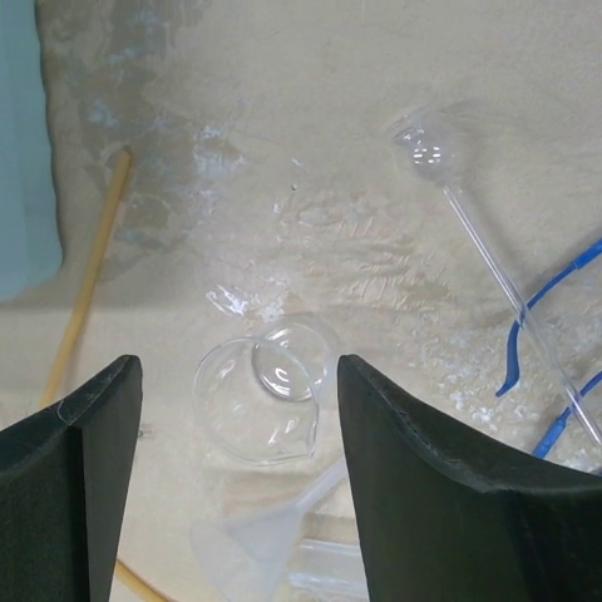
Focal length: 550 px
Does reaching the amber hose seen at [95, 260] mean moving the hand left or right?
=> Left.
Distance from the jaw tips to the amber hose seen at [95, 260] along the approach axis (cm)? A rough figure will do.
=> 15 cm.
